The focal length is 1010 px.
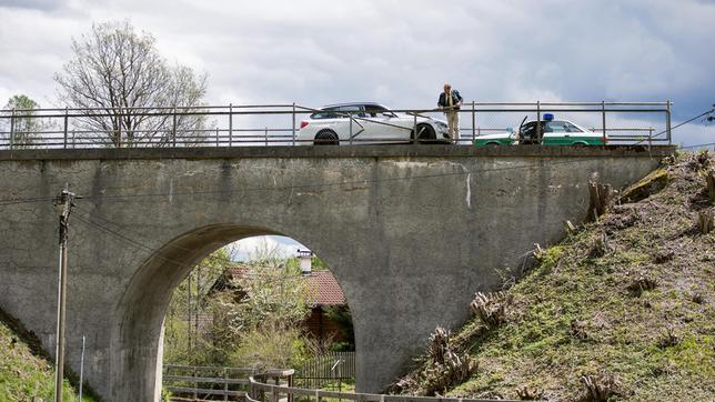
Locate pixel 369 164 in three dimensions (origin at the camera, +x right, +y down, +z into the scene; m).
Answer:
(0.27, -0.84, 23.56)

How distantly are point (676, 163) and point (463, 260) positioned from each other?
224 inches

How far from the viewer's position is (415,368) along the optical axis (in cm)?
2227

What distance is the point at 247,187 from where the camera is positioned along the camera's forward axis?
78.4 feet

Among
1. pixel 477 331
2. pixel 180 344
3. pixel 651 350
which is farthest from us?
pixel 180 344

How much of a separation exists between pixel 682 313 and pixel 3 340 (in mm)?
14832

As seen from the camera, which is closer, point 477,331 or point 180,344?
point 477,331

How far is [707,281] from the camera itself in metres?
20.0

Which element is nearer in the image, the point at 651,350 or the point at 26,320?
the point at 651,350

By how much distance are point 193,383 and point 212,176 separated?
13959 millimetres

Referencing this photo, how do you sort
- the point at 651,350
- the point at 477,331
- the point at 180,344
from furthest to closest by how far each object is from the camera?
the point at 180,344, the point at 477,331, the point at 651,350

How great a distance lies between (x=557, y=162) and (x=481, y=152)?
5.90 feet

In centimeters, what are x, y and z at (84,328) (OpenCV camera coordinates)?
(-648, 302, 2394)

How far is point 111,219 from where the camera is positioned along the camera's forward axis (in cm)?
2433

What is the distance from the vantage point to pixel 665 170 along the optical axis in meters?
23.5

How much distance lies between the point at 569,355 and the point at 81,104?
28879mm

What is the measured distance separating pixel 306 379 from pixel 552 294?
54.2ft

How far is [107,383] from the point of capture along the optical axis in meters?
23.7

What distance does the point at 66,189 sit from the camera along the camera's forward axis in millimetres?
24547

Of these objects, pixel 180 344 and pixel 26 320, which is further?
pixel 180 344

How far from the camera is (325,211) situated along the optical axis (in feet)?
77.0

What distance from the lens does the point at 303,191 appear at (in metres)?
23.6

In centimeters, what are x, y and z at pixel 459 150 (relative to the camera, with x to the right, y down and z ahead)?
(237, -118, 2348)
